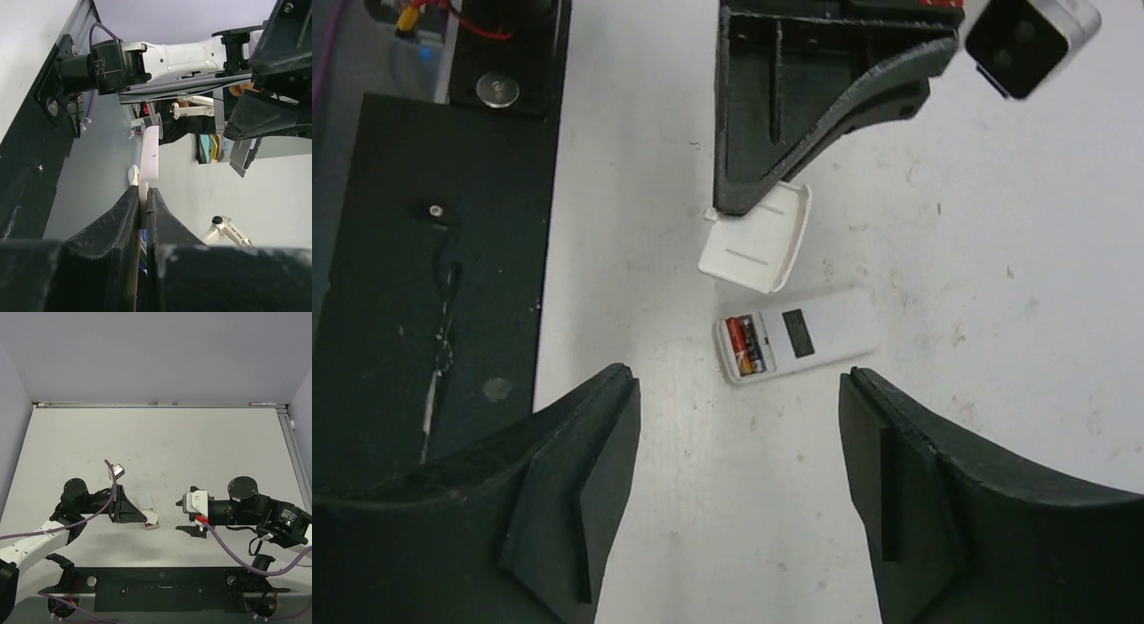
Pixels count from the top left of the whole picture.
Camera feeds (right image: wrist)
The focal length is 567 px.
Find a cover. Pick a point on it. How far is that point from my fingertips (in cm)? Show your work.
Where the fingertips would meet: at (738, 380), depth ≈ 14.9 cm
Cover: at (754, 247), depth ≈ 22.3 cm
Forward = object depth − fingertip depth = 22.3 − 14.9 = 7.4 cm
Right of the fingertips ≈ 0.5 cm
Down from the fingertips ≈ -4.3 cm
Total distance = √(forward² + right² + down²) = √(7.4² + 0.5² + (-4.3)²) = 8.6 cm
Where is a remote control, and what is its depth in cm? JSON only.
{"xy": [815, 332], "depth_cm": 44.2}
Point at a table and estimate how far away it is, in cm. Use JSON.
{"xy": [983, 260], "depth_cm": 53.7}
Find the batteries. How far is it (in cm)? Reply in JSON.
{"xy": [742, 348], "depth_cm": 42.5}
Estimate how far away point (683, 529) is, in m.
0.389
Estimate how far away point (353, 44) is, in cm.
41.1
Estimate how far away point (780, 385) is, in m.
0.440
